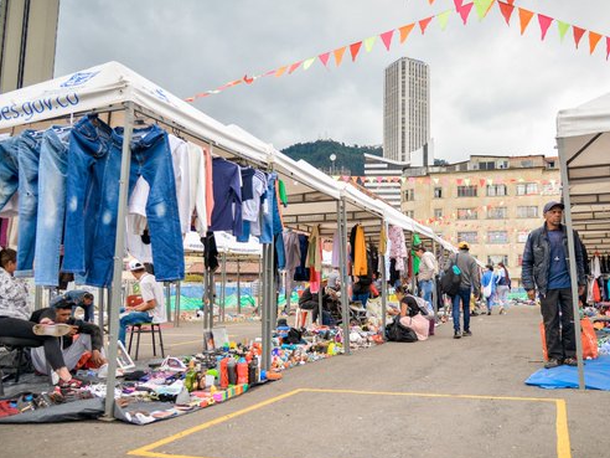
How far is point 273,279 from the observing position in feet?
21.3

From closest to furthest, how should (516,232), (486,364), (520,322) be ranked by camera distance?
(486,364)
(520,322)
(516,232)

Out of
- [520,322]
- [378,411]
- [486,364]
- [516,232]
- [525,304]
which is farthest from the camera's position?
[516,232]

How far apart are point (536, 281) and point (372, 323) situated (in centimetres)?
522

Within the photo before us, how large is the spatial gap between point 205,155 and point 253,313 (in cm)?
1625

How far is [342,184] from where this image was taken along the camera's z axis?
27.9 feet

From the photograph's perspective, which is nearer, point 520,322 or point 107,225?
point 107,225

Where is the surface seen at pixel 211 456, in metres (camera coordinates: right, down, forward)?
(-0.61, 1.50, 3.14)

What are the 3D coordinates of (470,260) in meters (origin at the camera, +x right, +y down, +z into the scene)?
(3.86, 0.72, 10.74)

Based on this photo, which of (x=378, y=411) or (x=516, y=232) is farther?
(x=516, y=232)

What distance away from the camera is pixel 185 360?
7.12 metres

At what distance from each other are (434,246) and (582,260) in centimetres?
1076

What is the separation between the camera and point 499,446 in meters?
3.09

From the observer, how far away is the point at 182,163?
202 inches

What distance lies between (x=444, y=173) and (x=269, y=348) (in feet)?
196

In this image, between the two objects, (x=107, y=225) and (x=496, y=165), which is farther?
(x=496, y=165)

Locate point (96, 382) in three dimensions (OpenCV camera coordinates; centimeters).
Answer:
(-238, 176, 555)

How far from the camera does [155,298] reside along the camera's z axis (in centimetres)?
812

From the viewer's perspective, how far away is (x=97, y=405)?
14.1 ft

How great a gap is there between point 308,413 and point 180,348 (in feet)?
19.6

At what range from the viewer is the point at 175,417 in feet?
14.0

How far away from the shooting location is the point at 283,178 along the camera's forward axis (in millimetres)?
8979

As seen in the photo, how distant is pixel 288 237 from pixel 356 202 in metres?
3.20
